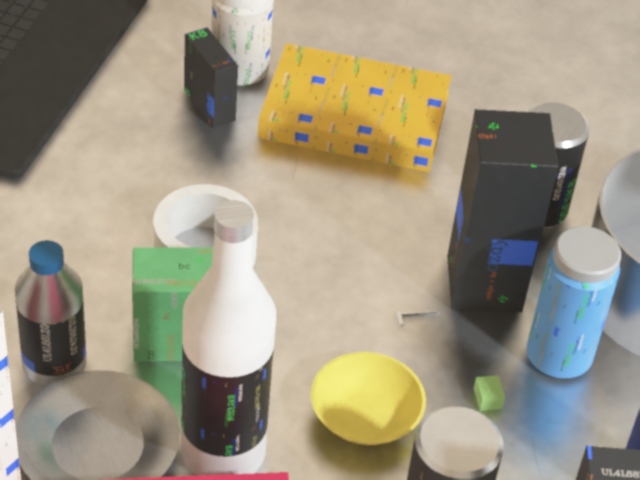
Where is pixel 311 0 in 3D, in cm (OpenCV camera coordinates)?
(-1.0, -28.3, 190.1)

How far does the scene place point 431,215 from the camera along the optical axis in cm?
166.8

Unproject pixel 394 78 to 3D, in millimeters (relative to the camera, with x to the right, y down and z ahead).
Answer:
(82, -177, 1770)

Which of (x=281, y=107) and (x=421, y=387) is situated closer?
(x=421, y=387)

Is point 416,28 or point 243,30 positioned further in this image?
point 416,28

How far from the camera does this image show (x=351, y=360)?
149.7 cm

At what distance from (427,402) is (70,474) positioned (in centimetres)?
33.5

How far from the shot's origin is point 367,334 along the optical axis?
1.550 meters

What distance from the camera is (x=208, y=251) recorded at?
1.476 metres

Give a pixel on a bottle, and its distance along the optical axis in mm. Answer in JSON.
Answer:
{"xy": [50, 315], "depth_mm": 1409}

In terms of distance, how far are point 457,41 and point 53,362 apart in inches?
26.30

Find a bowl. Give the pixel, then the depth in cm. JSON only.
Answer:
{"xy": [368, 398], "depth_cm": 149.2}

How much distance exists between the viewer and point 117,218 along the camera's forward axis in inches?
64.30

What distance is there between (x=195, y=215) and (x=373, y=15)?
40.7 cm

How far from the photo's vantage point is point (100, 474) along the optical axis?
141.2 centimetres

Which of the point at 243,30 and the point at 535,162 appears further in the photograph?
the point at 243,30

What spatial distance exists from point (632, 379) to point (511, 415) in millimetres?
130

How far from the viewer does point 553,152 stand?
1.451 m

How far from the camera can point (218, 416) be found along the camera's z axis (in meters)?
1.350
